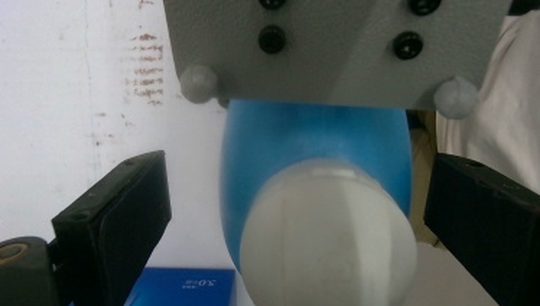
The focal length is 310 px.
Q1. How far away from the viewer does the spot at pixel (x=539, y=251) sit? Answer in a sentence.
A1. Seen from the camera, the spot at pixel (x=539, y=251) lies at a depth of 62 mm.

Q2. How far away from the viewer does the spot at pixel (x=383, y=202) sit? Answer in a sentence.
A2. Seen from the camera, the spot at pixel (x=383, y=202) lies at a depth of 66 mm.

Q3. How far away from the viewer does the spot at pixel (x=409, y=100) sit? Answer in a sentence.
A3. Seen from the camera, the spot at pixel (x=409, y=100) lies at a depth of 66 mm.

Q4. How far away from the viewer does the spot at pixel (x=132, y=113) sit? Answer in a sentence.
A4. Seen from the camera, the spot at pixel (x=132, y=113) lies at a depth of 329 mm.

